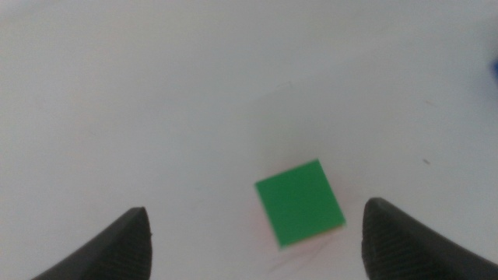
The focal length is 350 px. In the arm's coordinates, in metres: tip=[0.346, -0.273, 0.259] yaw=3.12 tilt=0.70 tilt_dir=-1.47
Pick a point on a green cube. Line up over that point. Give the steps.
Green cube: at (296, 194)
Going straight down, the gripper lands at: (279, 238)
Error right in the image ≈ 0.013 m
Error up in the image ≈ 0.027 m
Image right, in the arm's axes = (cos(yaw), sin(yaw)) = (cos(3.12), sin(3.12)) = (-1.000, 0.022)
Image up, in the arm's axes = (-sin(yaw), cos(yaw)) = (-0.022, -1.000)
Move = error right × image right + error up × image up = 0.013 × (-1.000, 0.022) + 0.027 × (-0.022, -1.000) = (-0.014, -0.027) m
Target = tip + move = (0.346, -0.273) + (-0.014, -0.027) = (0.332, -0.300) m
Length of the move = √((-0.014)² + (-0.027)²) = 0.030 m
Already lined up (within 0.02 m)? 0.030 ≥ 0.02, so no
